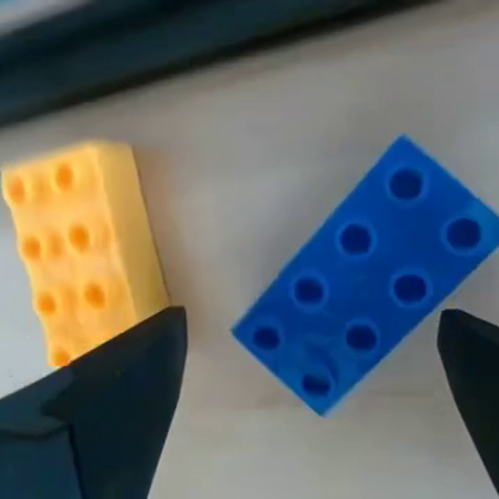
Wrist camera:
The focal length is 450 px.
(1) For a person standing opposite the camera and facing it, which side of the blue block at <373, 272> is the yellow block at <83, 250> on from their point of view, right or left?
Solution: Right.
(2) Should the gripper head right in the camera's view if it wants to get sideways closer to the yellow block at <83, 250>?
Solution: No.
